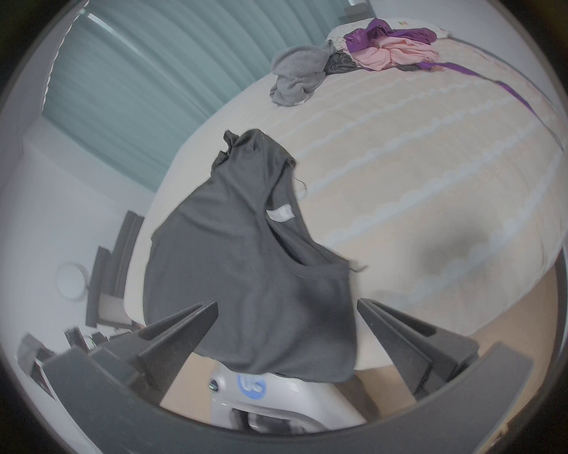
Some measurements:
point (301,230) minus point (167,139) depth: -1.204m
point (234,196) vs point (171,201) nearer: Point (234,196)
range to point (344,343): 0.108m
